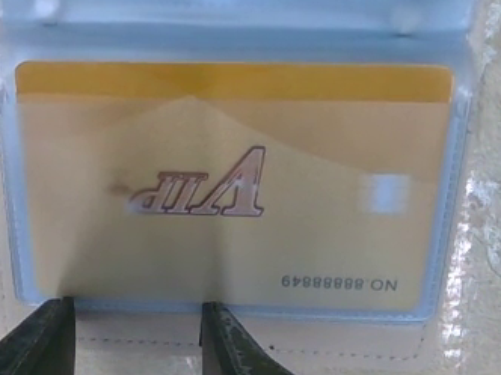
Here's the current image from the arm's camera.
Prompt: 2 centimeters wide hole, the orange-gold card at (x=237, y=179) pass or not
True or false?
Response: false

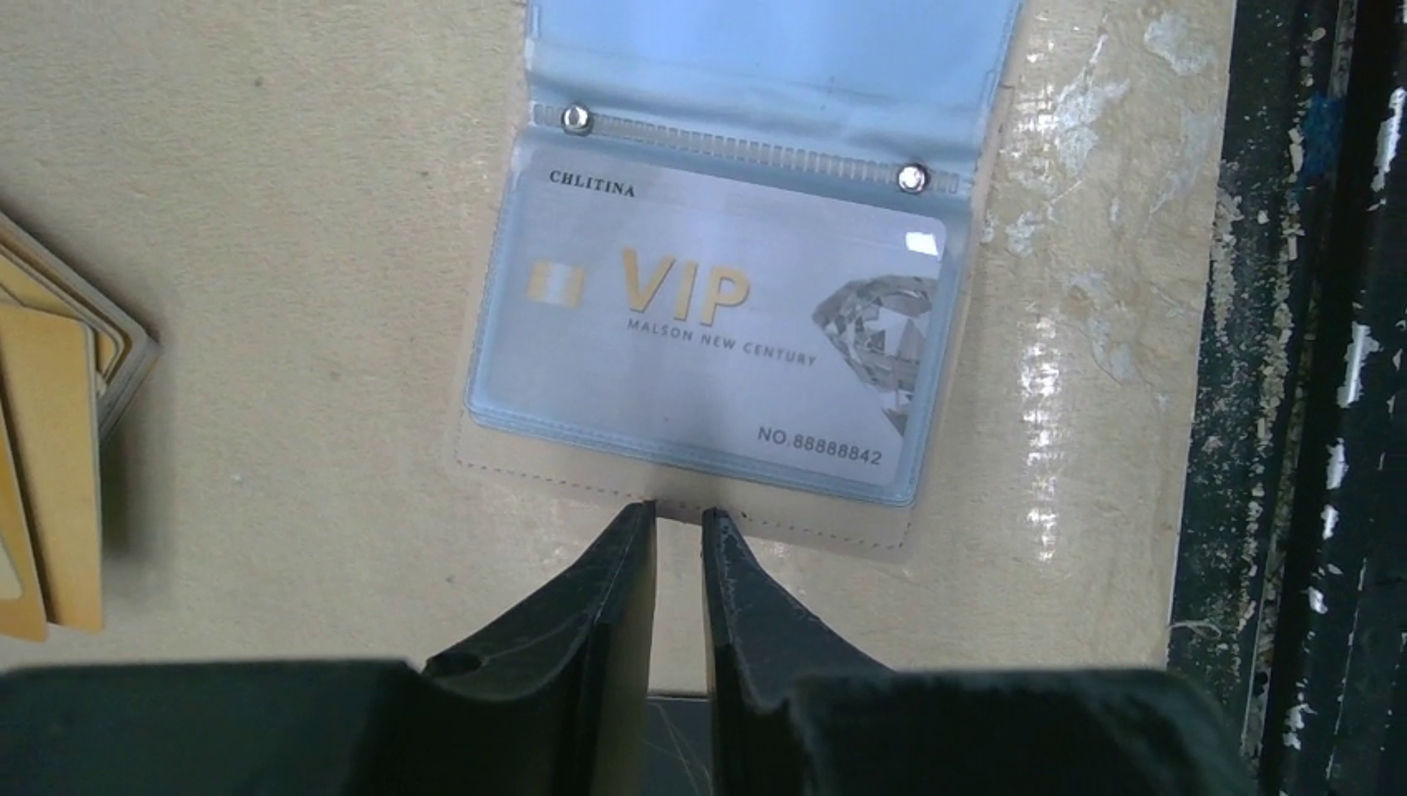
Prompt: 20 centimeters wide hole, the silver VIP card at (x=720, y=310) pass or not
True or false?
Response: true

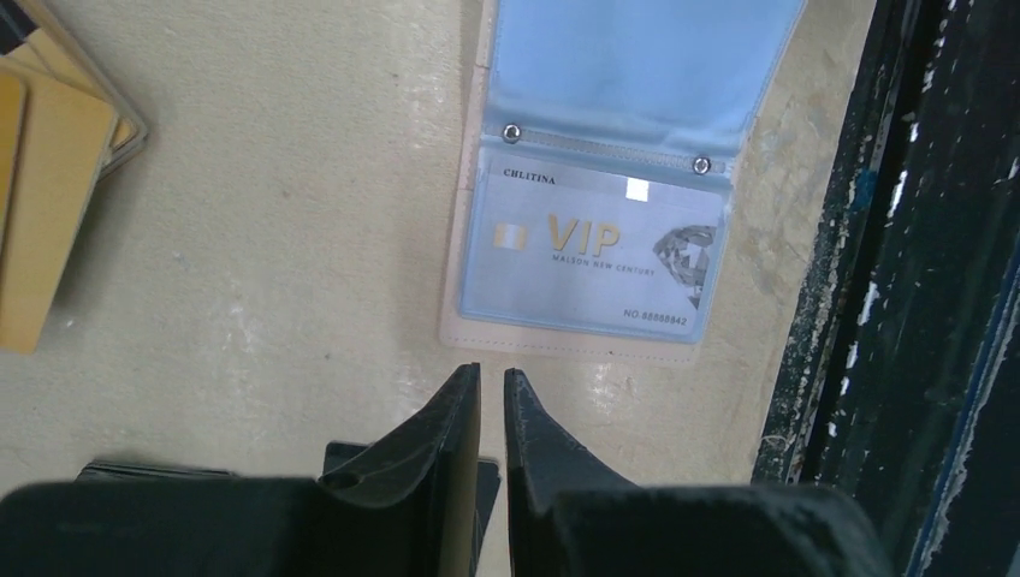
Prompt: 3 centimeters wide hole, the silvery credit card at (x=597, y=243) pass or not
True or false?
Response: false

